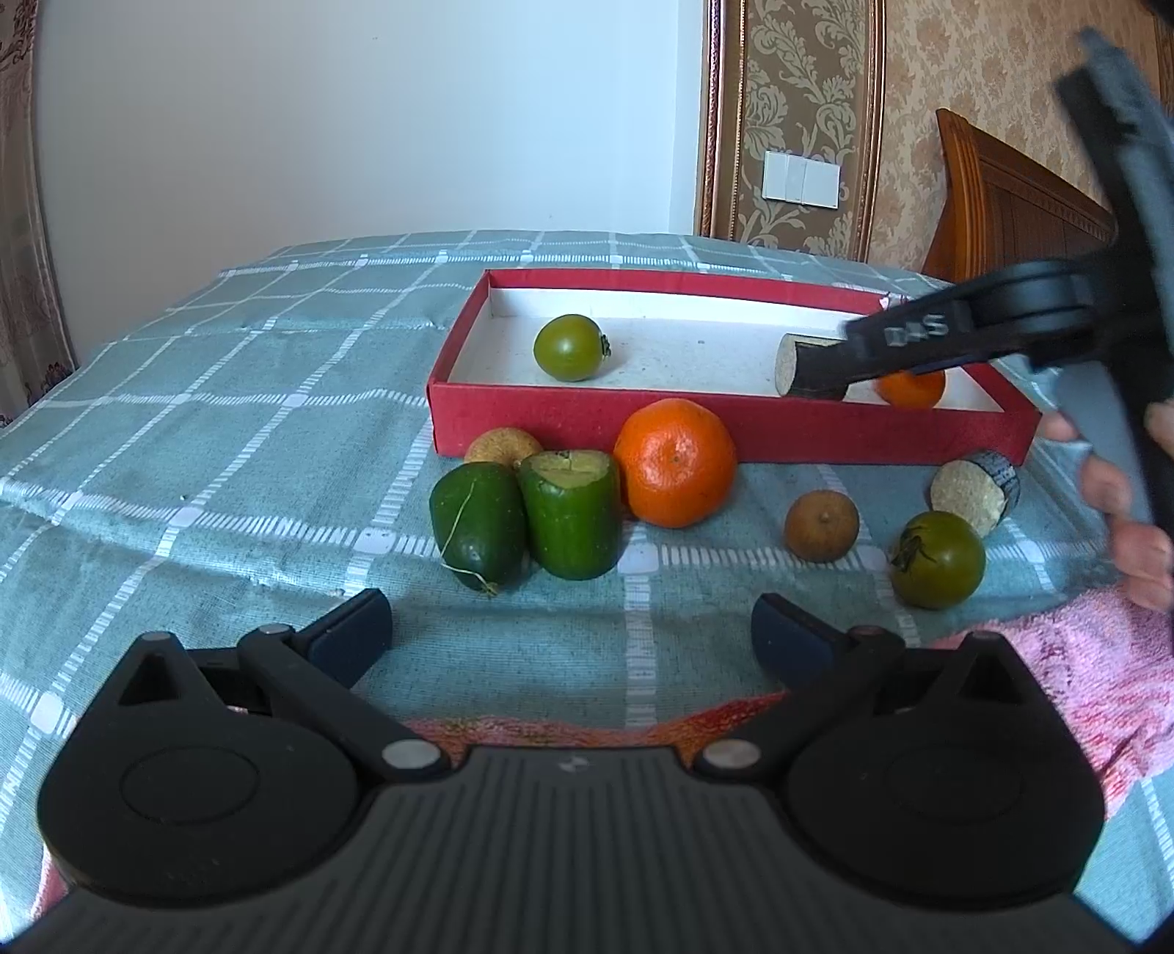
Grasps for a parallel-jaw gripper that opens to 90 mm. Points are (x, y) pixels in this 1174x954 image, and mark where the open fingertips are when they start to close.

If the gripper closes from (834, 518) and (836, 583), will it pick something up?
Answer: Yes

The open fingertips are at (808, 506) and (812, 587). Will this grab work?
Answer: Yes

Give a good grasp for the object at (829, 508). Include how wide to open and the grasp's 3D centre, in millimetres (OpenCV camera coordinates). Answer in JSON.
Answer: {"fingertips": [[793, 605], [802, 489]], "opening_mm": 63, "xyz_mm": [78, 26, 177]}

